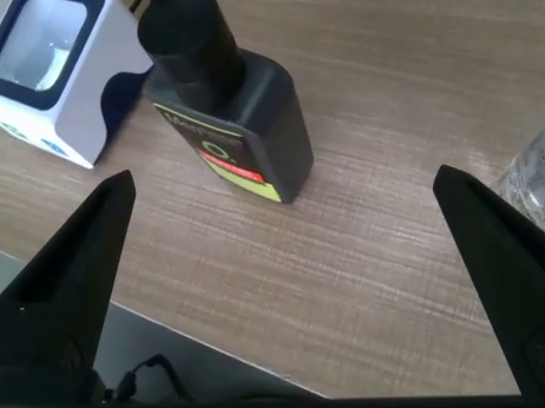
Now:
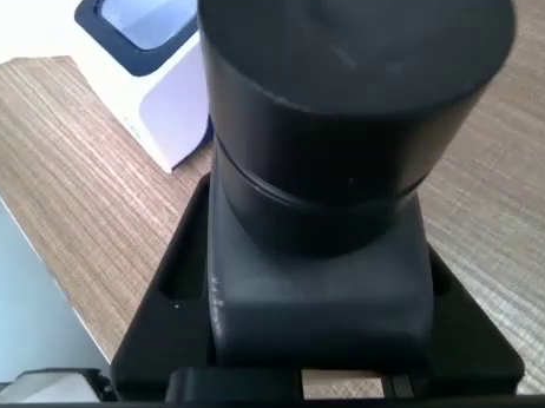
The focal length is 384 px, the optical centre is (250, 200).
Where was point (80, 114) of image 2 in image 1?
[6, 156]
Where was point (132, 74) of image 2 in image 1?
[41, 110]
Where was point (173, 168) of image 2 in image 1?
[94, 164]
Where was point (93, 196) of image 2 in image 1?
[45, 206]
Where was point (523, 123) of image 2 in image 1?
[295, 59]
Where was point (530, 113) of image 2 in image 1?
[297, 52]
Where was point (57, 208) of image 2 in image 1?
[20, 225]
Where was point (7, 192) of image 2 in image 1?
out of view
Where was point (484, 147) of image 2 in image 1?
hidden
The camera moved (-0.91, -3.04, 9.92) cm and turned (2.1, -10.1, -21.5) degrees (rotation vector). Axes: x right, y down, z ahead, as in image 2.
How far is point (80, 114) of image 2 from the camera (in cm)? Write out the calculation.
Same point in image 1: (6, 156)
Lens distortion: small
Corrected for the turn = (6, 156) rotated by (-2.1, 10.1, 21.5) degrees = (119, 106)
Parallax in x = 119 - 80 = 39 px
Pixels from centre = 119 - 250 = -131 px
Depth = (focal length * move right - pixels from centre * move ahead) / parallax = (384 * (-0.91) - (-131) * 9.92) / 39 = (-349.44 - (-1299.52)) / 39 = 950.08 / 39 = 24.4 cm
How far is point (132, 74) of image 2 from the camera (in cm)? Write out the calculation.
Same point in image 1: (41, 110)
Lens distortion: small
Corrected for the turn = (41, 110) rotated by (-2.1, 10.1, 21.5) degrees = (162, 77)
Parallax in x = 162 - 132 = 30 px
Pixels from centre = 162 - 250 = -88 px
Depth = (focal length * move right - pixels from centre * move ahead) / parallax = (384 * (-0.91) - (-88) * 9.92) / 30 = (-349.44 - (-872.96)) / 30 = 523.52 / 30 = 17.5 cm
